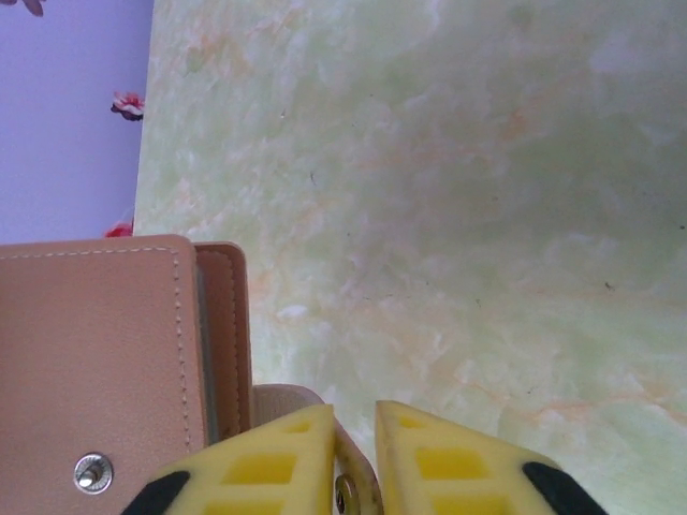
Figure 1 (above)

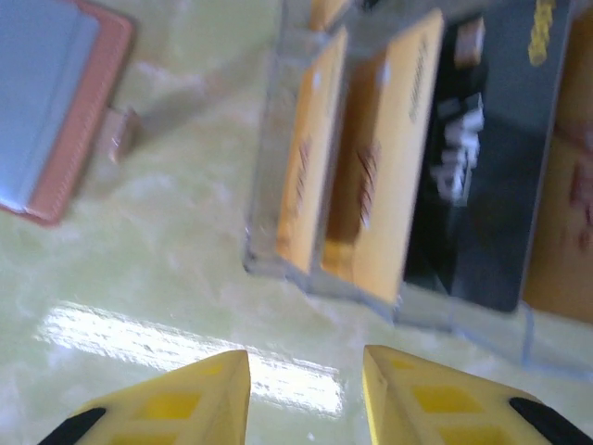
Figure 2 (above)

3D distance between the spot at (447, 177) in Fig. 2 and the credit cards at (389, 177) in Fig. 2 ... 17 millimetres
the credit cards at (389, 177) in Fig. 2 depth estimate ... 115 millimetres
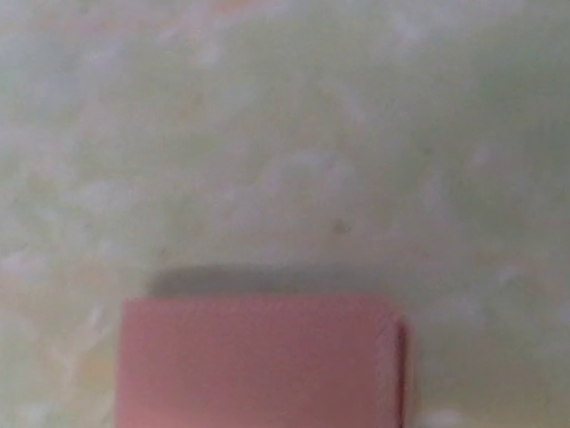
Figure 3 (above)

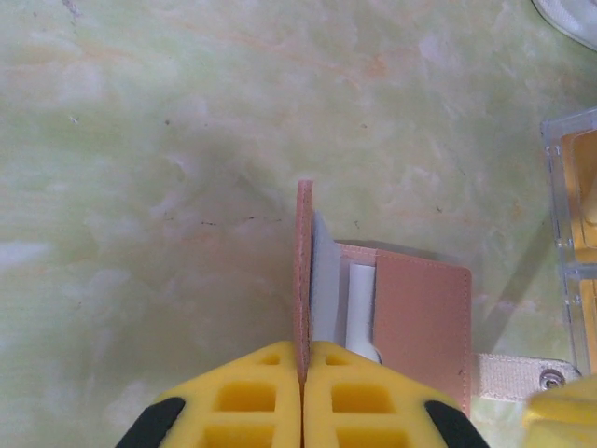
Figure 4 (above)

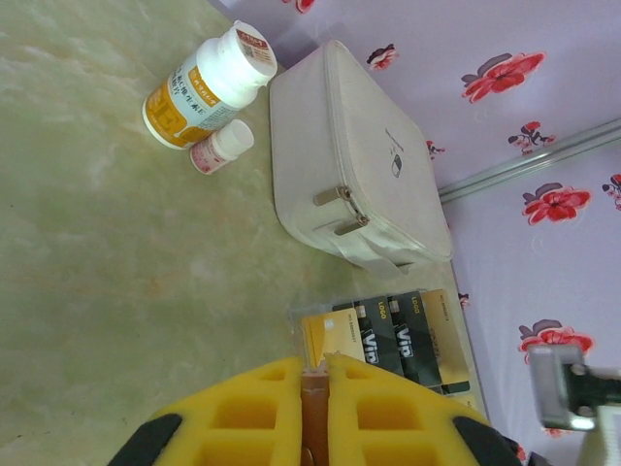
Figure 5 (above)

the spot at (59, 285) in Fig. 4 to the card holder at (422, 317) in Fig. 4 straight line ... 145 millimetres
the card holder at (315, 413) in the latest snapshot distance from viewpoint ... 69 millimetres
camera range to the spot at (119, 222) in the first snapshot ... 550 millimetres
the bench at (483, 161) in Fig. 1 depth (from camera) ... 195 millimetres
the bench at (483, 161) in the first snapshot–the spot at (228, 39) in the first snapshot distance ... 280 millimetres
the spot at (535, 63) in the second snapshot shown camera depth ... 90 millimetres
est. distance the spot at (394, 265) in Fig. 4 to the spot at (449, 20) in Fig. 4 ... 153 millimetres
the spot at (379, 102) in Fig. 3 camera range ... 178 millimetres
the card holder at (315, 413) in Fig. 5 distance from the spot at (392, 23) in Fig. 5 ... 532 millimetres
